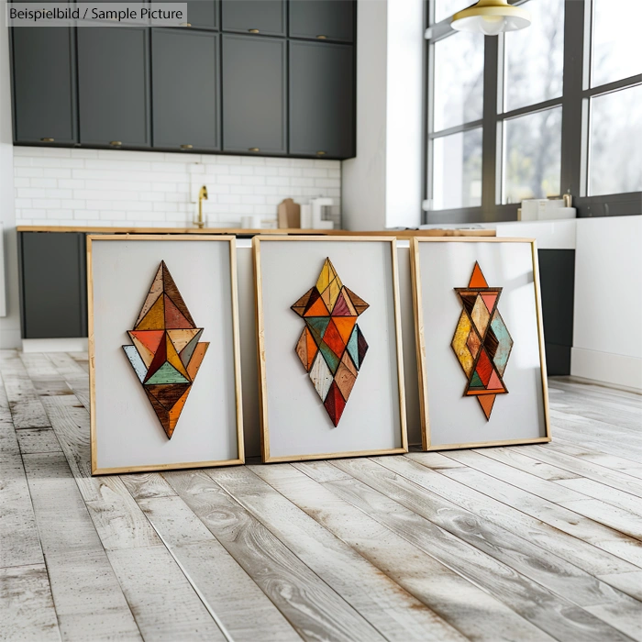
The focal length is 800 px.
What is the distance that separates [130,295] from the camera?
259 centimetres

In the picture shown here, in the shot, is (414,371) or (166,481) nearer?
(166,481)

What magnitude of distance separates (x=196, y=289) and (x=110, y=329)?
309 millimetres

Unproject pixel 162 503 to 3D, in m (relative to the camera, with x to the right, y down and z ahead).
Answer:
(-0.45, 0.52, 2.27)

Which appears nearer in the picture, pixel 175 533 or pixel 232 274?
pixel 175 533

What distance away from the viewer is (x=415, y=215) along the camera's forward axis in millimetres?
6465

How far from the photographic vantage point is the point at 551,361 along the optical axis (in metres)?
4.71

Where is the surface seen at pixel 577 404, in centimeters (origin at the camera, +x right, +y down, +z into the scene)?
(121, 40, 379)

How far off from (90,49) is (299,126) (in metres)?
1.72

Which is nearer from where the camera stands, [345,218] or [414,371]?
[414,371]

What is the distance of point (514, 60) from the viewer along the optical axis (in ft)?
17.8

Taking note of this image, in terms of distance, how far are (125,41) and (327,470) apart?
4.53 meters

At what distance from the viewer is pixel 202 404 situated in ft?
8.72

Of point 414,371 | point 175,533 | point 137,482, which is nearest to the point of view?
point 175,533

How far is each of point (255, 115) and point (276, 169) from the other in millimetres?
534

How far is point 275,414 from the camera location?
8.95 ft

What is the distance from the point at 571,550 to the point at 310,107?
17.4ft

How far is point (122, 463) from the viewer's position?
8.45ft

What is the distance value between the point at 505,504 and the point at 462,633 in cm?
83

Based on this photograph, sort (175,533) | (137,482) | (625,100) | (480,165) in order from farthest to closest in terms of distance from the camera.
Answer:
(480,165) → (625,100) → (137,482) → (175,533)

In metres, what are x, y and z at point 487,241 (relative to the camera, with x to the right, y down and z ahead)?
(0.63, -0.30, 3.04)

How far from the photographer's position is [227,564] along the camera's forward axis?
1.80m

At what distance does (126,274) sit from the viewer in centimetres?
259
